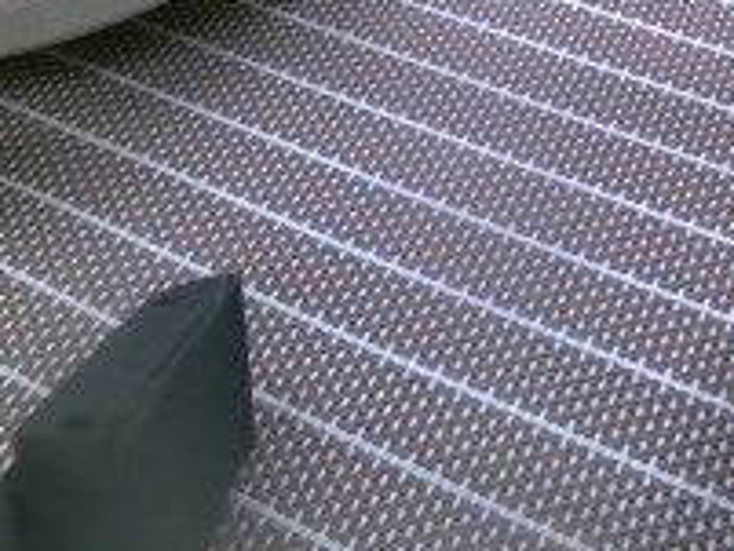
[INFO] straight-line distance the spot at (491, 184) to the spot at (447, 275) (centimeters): 2
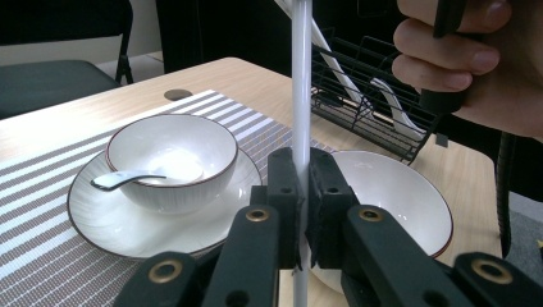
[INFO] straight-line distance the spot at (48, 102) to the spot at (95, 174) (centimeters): 72
